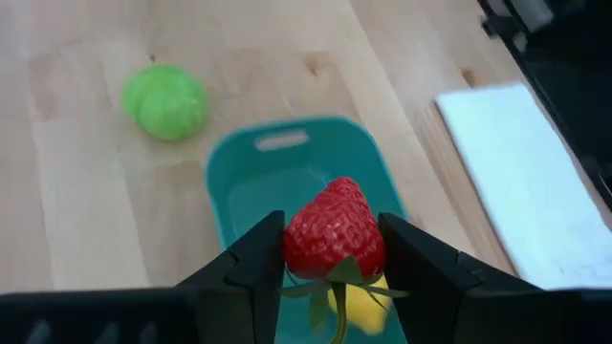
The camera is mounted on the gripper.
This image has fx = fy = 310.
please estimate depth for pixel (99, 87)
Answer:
205 mm
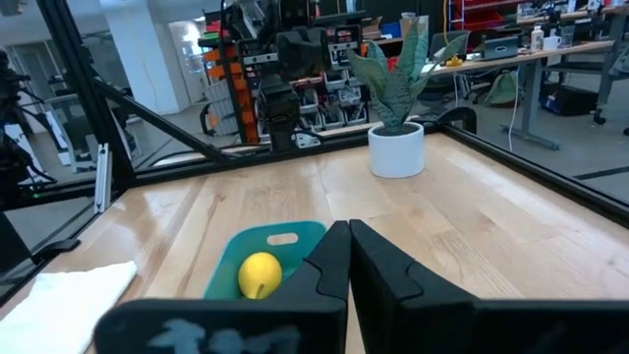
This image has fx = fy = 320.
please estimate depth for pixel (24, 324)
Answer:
329 mm
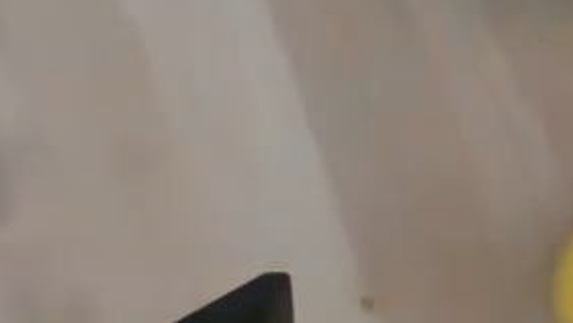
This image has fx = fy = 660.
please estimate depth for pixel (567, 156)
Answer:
210 mm
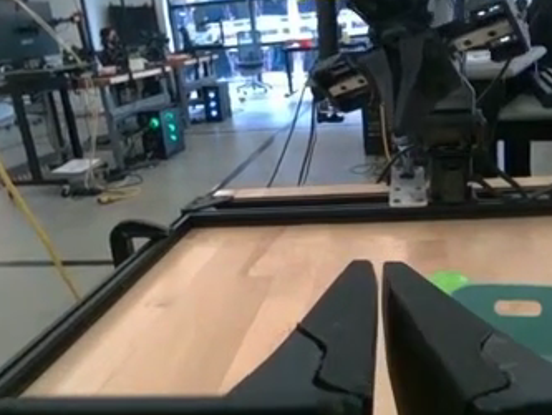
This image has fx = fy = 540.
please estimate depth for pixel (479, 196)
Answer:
693 mm
